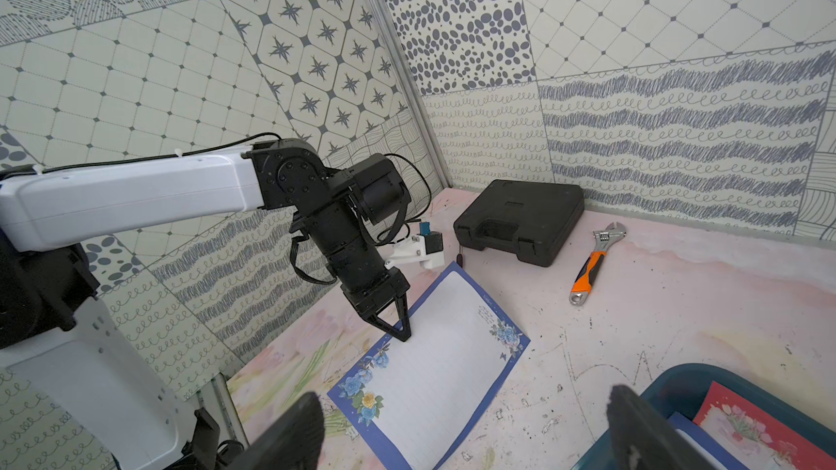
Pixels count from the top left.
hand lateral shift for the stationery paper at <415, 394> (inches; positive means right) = -2.5
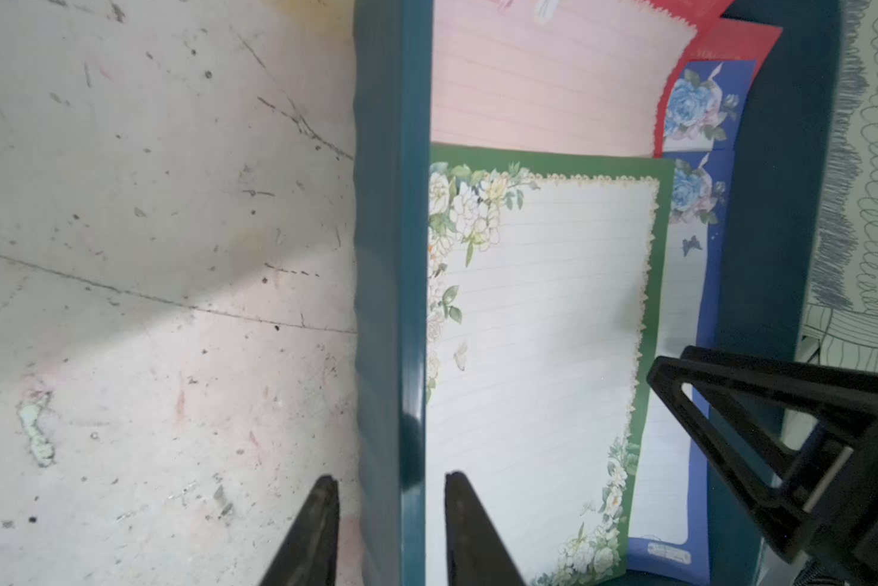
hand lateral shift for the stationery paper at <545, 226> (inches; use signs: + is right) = 2.9
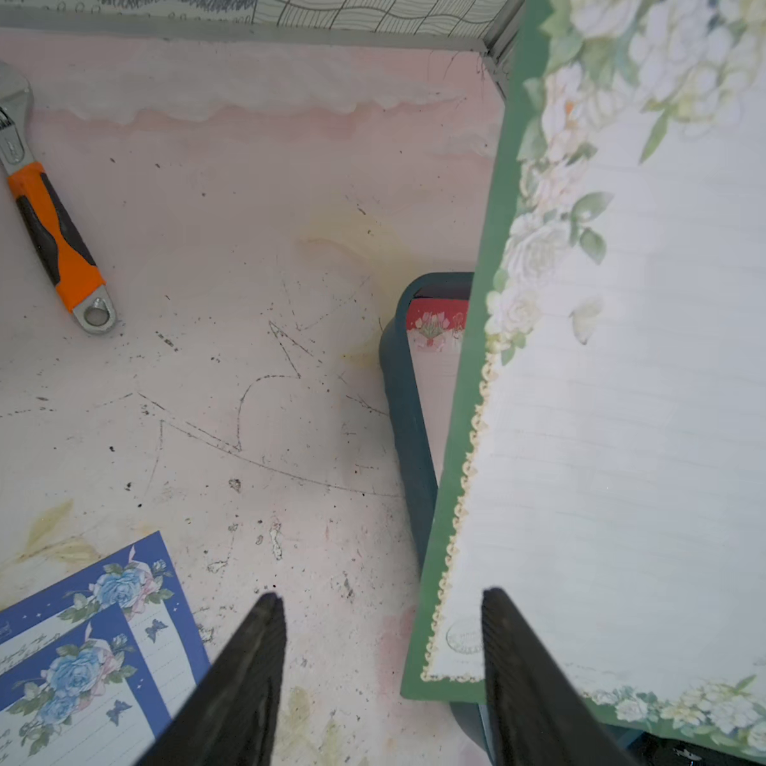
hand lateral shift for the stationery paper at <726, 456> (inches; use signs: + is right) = 4.4
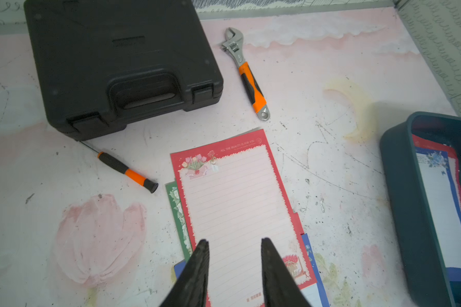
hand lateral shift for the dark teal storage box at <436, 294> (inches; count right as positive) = 12.0
